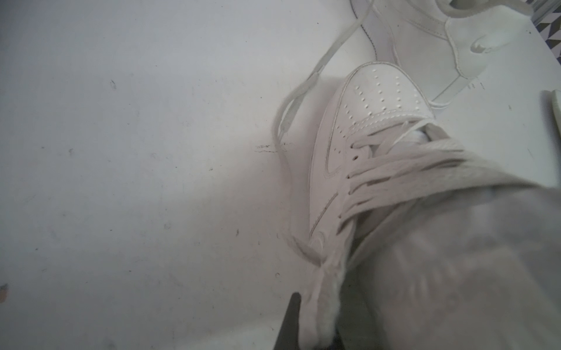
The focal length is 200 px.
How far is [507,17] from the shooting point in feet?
0.487

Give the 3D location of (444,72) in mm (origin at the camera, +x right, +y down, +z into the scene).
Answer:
(147, -102, 190)

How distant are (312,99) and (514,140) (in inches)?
12.34

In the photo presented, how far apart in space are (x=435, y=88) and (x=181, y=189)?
10.42 inches

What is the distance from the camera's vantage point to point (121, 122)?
17.4cm

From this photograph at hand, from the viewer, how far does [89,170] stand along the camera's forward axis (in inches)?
6.20

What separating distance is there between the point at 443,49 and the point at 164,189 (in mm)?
275

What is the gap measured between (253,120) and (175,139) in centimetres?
7.4

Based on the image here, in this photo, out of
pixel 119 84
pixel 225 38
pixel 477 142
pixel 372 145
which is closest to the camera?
pixel 372 145

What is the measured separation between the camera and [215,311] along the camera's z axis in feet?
0.480

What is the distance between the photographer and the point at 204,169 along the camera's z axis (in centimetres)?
17.7

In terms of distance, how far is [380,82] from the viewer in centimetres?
16.3

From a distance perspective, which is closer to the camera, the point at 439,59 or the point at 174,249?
the point at 174,249

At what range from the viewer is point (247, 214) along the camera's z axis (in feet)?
0.566

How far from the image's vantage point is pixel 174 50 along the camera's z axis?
0.209 metres

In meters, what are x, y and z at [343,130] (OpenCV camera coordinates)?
(0.038, -0.038, 0.148)

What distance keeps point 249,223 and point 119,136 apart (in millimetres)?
134

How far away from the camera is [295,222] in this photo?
179 millimetres

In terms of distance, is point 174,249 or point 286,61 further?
point 286,61

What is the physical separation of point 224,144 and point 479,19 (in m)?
0.233

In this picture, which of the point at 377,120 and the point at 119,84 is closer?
the point at 377,120

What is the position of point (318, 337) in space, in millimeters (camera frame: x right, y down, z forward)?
(8, 47, 64)

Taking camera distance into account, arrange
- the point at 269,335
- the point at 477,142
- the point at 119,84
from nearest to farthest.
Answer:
the point at 269,335, the point at 119,84, the point at 477,142
